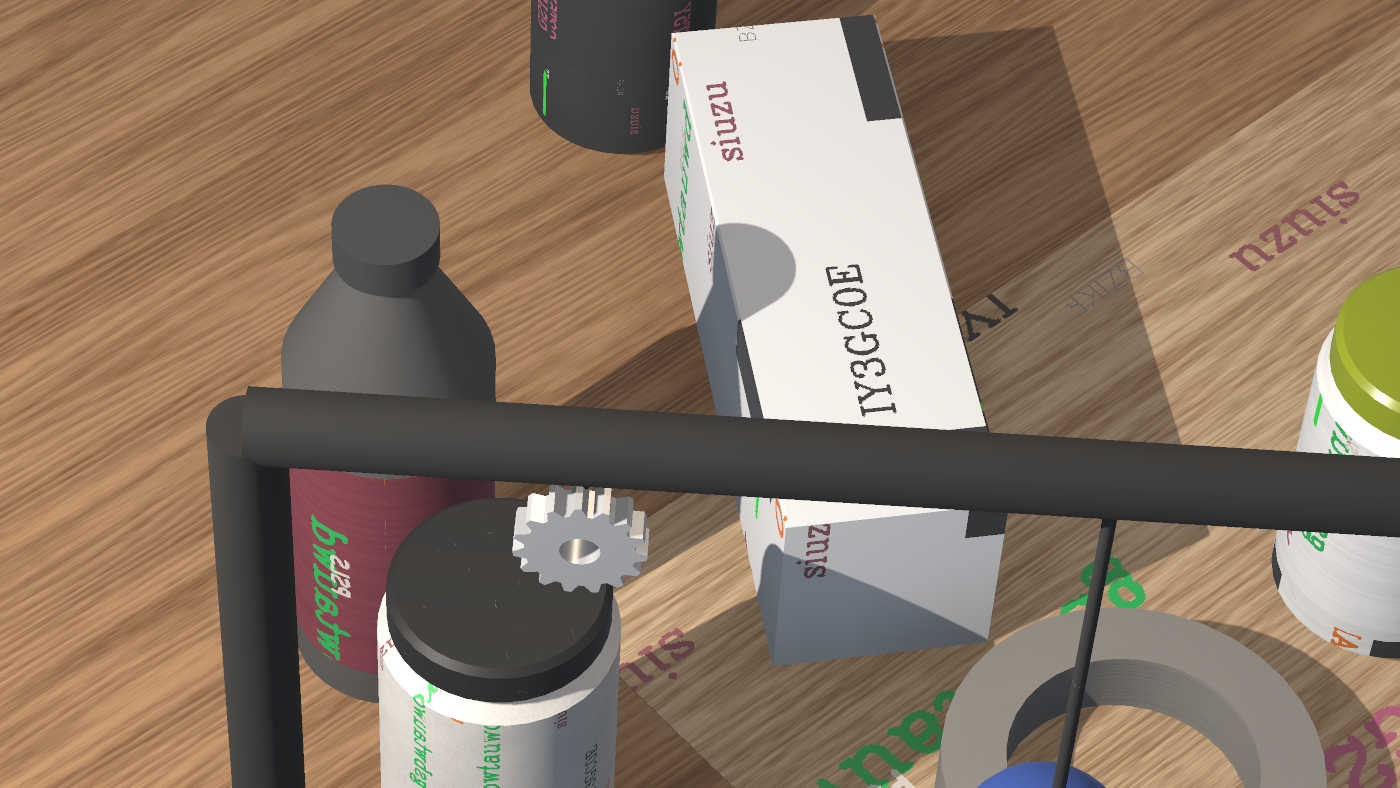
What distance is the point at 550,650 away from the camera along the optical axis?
114.5 cm

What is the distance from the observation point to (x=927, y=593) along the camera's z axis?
129.0 centimetres

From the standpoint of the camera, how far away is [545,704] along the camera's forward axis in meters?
1.155

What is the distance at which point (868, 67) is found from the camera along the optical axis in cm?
137.5

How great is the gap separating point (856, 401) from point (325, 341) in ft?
0.591

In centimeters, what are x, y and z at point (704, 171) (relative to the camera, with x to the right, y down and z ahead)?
(0.1, -7.0, 134.3)

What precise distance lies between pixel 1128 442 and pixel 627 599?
46.4cm

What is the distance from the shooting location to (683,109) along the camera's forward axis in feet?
4.505

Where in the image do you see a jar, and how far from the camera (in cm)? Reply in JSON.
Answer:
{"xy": [492, 663], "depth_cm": 114.2}

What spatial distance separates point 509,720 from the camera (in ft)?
3.784

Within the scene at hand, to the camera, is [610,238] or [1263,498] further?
[610,238]

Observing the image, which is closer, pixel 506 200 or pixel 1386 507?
pixel 1386 507

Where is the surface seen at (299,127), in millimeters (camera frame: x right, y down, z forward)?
(-136, -91, 1444)

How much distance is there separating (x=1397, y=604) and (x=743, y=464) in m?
0.472

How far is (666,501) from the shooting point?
4.420 feet

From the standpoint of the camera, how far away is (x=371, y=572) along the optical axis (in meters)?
1.242

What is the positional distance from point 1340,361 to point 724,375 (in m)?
0.206
